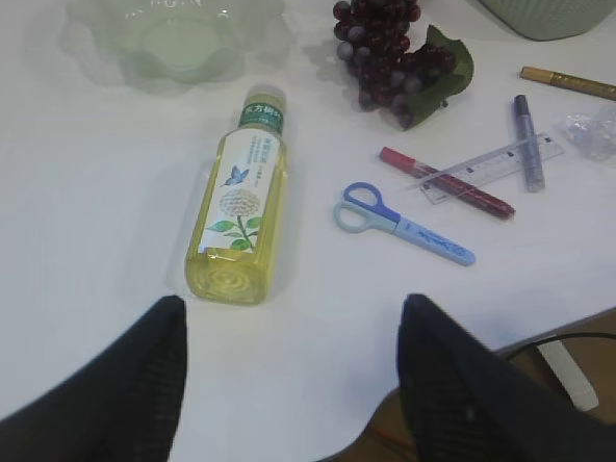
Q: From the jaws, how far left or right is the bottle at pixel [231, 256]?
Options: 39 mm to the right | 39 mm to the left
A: 39 mm to the left
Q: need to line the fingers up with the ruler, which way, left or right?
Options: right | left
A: right
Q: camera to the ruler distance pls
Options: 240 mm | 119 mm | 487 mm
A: 487 mm
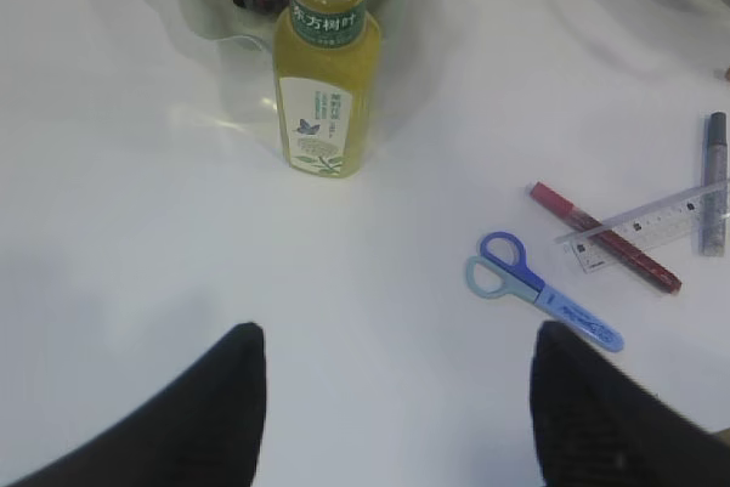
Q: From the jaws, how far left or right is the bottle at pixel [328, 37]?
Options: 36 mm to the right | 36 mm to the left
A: 36 mm to the left
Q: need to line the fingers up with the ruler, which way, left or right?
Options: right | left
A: right
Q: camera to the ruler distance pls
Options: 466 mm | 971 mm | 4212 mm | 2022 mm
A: 466 mm
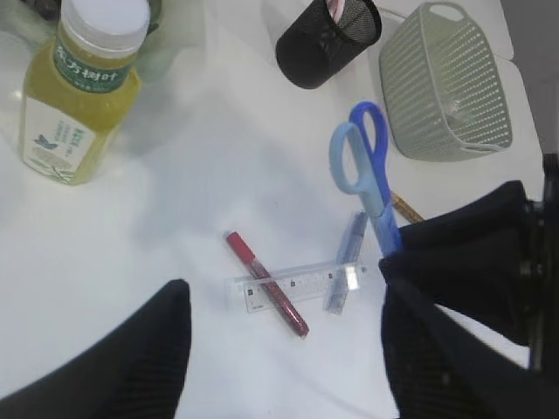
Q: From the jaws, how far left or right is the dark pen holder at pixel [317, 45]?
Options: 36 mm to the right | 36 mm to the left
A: 36 mm to the right
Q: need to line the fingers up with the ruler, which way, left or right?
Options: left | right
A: right
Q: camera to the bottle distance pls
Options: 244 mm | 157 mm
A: 244 mm
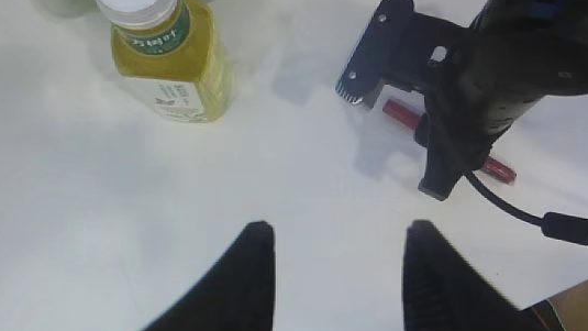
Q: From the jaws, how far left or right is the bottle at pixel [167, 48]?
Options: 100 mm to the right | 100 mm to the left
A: 100 mm to the left
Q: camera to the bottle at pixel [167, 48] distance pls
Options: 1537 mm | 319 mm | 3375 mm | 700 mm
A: 319 mm
